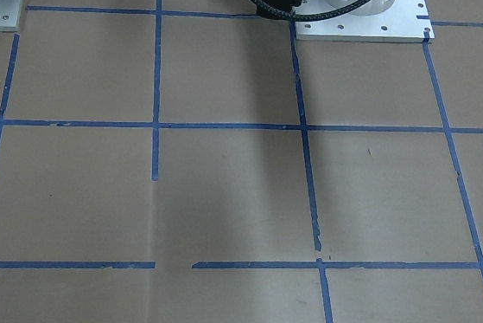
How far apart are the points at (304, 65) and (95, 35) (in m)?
0.369
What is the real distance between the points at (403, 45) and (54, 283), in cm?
73.2
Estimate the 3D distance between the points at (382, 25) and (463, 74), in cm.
16.5
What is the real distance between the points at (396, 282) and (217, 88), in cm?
42.1
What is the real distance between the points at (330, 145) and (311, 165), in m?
0.054
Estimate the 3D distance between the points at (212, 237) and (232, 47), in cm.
36.5
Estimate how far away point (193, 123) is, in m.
0.975
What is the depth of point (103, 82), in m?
1.005
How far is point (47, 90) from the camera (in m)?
0.994
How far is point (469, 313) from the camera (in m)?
0.837
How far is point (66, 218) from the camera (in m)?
0.882
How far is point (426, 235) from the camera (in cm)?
89.7
